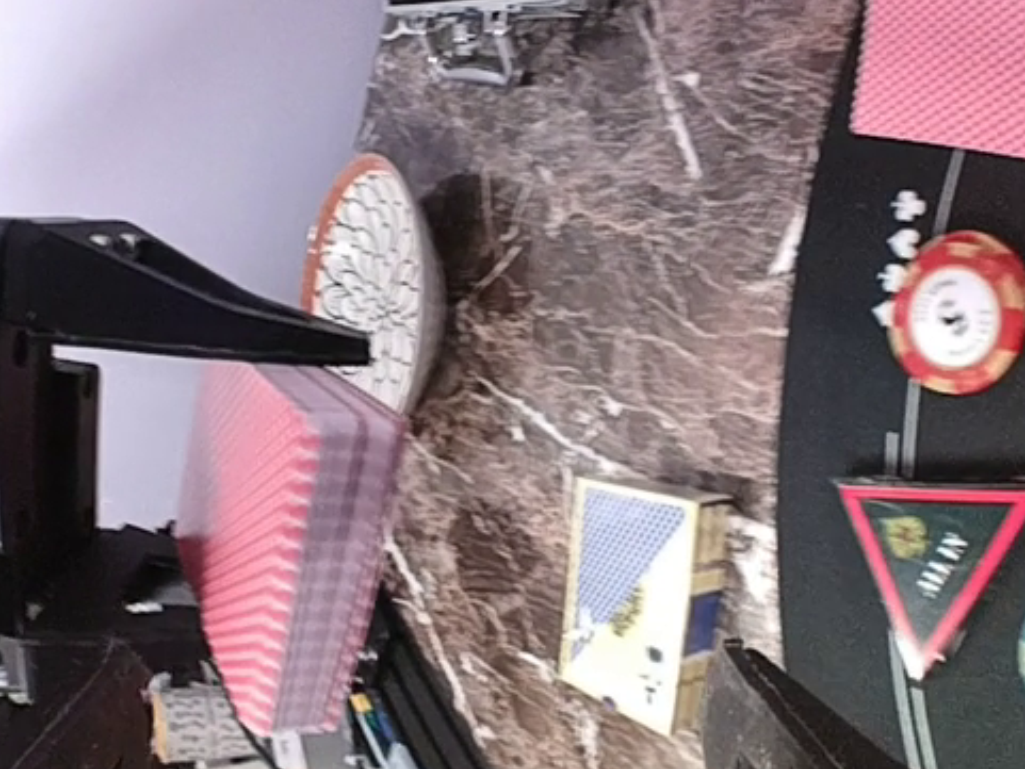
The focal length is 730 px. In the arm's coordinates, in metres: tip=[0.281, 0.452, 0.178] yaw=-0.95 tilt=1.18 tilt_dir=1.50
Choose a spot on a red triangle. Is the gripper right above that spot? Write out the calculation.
Red triangle: pixel (962, 561)
Going straight down, the gripper lands at: (426, 699)
Gap right in the image ~ 0.015 m
Gap up in the image ~ 0.000 m
Image right, in the arm's axes = (cos(yaw), sin(yaw)) = (cos(-0.95), sin(-0.95)) = (0.582, -0.813)
Image up, in the arm's axes = (-sin(yaw), cos(yaw)) = (0.813, 0.582)
Move = gap right * image right + gap up * image up = 0.015 * (0.582, -0.813) + 0.000 * (0.813, 0.582) = (0.009, -0.012) m
New position = tip + move = (0.281, 0.452) + (0.009, -0.012) = (0.290, 0.440) m
Length of the move = sqrt(0.009**2 + (-0.012)**2) = 0.015 m
Lined up (within 0.02 m)? 0.015 < 0.02, so yes
